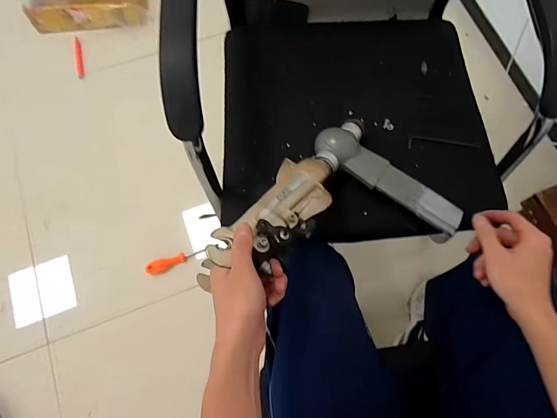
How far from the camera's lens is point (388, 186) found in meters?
0.547

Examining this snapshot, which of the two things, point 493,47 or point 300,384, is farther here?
point 493,47

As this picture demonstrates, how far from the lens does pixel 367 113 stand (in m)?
0.632

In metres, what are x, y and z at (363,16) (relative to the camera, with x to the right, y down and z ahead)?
(0.305, -0.676, 1.228)

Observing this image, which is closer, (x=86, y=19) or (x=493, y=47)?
(x=493, y=47)

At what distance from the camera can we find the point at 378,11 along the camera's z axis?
122.9cm

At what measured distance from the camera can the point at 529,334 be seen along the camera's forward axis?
1.166 feet

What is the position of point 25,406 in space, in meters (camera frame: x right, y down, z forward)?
(-0.631, 0.498, 0.971)

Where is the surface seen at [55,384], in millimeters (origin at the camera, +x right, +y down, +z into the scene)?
(-561, 445, 969)

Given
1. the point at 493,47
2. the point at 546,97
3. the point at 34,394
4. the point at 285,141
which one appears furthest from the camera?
the point at 493,47

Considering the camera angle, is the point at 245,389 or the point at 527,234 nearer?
the point at 245,389

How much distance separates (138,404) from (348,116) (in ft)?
2.973

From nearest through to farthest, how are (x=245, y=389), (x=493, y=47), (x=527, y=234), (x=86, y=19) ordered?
(x=245, y=389)
(x=527, y=234)
(x=493, y=47)
(x=86, y=19)

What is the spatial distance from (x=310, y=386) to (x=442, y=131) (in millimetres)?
462

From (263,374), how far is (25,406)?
80.0 cm

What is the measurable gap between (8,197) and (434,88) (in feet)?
4.776

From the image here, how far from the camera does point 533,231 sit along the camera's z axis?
38.0 centimetres

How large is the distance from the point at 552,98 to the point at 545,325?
30.1 centimetres

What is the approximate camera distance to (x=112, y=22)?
1.264 meters

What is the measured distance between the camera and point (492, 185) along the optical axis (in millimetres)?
570

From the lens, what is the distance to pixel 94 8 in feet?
4.169

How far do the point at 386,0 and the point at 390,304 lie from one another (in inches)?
41.74

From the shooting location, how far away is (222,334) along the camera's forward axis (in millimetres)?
344
